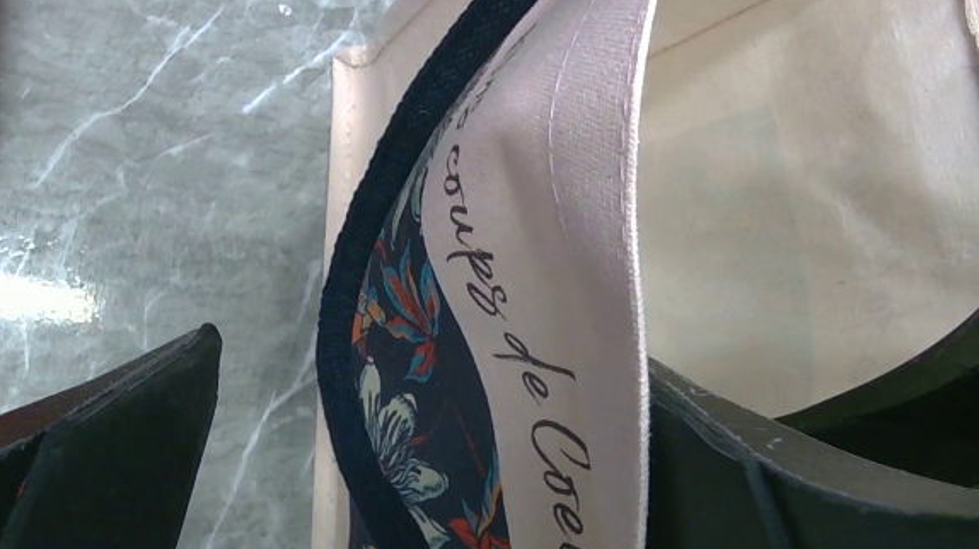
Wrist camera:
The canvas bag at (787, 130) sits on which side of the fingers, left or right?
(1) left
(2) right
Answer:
(2) right
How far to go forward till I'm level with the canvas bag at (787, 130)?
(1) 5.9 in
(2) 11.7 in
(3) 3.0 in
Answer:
(1) 5.9 in
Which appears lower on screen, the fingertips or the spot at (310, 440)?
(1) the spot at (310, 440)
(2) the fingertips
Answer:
(1) the spot at (310, 440)
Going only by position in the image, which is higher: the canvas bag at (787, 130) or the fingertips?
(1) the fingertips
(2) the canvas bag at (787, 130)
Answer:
(2) the canvas bag at (787, 130)
